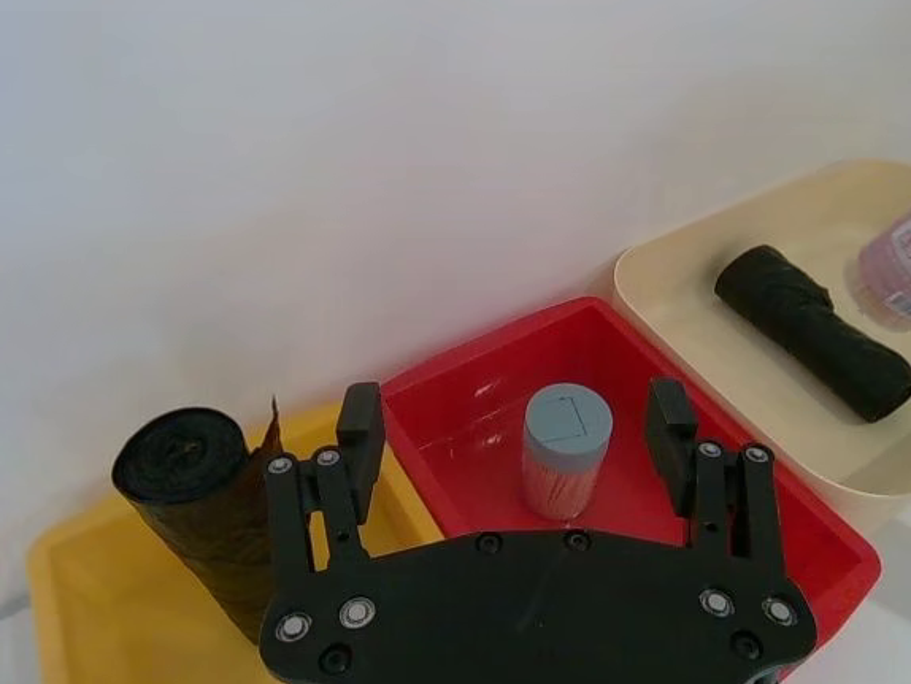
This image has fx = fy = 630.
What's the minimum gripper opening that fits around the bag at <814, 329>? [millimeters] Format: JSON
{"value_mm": 47}
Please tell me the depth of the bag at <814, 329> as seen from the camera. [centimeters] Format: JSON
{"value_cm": 48.1}
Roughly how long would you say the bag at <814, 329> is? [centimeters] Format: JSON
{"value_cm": 17.3}
